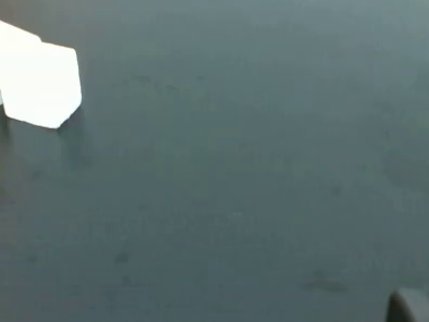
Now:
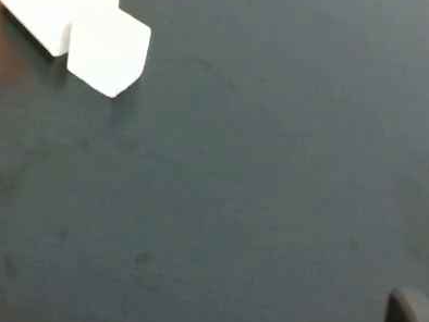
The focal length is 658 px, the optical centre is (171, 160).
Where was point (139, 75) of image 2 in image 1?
[80, 103]
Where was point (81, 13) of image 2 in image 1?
[3, 58]
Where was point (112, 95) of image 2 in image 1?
[56, 126]
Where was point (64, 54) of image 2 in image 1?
[1, 104]
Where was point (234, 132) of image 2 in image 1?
[186, 126]
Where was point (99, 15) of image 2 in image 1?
[20, 52]
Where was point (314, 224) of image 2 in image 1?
[289, 183]
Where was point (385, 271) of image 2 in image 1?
[375, 205]
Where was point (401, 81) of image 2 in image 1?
[338, 45]
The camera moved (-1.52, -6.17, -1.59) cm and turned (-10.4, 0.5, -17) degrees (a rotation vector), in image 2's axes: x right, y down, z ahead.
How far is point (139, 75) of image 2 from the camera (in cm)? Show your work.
Same point in image 1: (80, 103)
Lens distortion: small
With the camera's turn undone = (80, 103) rotated by (10.4, -0.5, 17) degrees = (110, -45)
Shift in y = -45 - 75 = -120 px
Pixels from centre = -45 - 160 = -205 px
Depth = (focal length · move down - pixels from centre · move ahead) / shift = (658 · (-6.17) - (-205) · (-1.59)) / (-120) = (-4059.86 - 325.95) / (-120) = -4385.81 / (-120) = 36.5 cm
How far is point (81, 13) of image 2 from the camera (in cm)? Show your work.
Same point in image 1: (3, 58)
Lens distortion: small
With the camera's turn undone = (3, 58) rotated by (10.4, -0.5, 17) degrees = (45, -117)
Shift in y = -117 - 13 = -130 px
Pixels from centre = -117 - 160 = -277 px
Depth = (focal length · move down - pixels from centre · move ahead) / shift = (658 · (-6.17) - (-277) · (-1.59)) / (-130) = (-4059.86 - 440.43) / (-130) = -4500.29 / (-130) = 34.6 cm
